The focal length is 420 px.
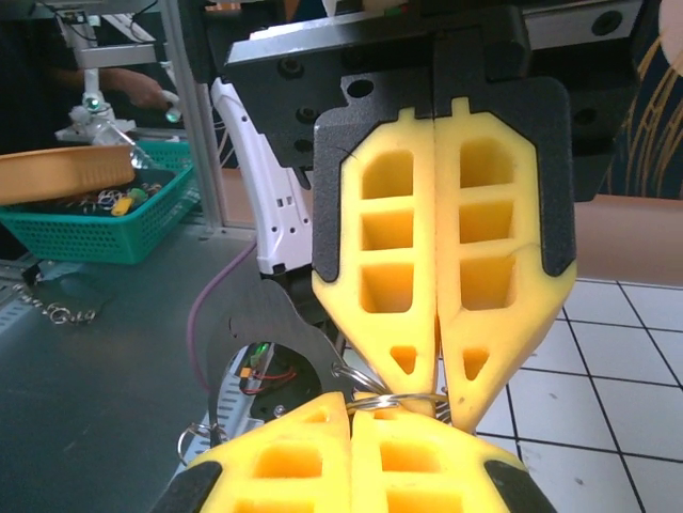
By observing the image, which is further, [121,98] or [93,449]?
[121,98]

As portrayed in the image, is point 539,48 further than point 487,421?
No

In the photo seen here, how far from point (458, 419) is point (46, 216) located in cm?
73.3

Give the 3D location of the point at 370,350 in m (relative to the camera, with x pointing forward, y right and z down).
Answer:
(0.084, 0.006, 0.018)

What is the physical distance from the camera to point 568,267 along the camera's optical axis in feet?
0.25

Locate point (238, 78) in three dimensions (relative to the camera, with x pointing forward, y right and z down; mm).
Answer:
(107, -26, -46)

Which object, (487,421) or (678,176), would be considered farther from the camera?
(678,176)

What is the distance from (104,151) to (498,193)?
0.75 metres

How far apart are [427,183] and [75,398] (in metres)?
0.54

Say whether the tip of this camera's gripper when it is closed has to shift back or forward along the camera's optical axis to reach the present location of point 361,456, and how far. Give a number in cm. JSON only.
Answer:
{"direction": "back", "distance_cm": 2.8}

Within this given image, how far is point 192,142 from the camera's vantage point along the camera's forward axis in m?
0.71

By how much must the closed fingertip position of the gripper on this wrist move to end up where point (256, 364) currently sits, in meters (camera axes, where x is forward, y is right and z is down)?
(0.413, -0.104, 0.090)

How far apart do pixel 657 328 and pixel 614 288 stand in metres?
0.09

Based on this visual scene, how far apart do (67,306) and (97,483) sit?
0.31 m

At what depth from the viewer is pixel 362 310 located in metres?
0.09

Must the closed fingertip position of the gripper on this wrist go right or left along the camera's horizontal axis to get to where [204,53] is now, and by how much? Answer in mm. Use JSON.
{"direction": "left", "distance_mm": 128}

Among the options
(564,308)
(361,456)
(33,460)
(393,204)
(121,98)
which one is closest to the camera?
(361,456)

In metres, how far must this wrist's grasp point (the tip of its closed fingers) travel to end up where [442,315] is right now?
0.03

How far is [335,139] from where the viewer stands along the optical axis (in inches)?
3.64

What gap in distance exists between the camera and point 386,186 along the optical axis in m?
0.10

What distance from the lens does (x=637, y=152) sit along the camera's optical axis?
0.62 meters

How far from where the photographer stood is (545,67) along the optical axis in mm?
109

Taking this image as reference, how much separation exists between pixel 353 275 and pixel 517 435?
0.44 m

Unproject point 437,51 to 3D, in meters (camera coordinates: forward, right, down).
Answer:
(0.091, 0.021, -0.045)

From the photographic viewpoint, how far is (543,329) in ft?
0.26

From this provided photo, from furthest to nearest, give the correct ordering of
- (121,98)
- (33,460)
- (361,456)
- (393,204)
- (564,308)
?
1. (121,98)
2. (564,308)
3. (33,460)
4. (393,204)
5. (361,456)

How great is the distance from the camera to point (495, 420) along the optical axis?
45.4cm
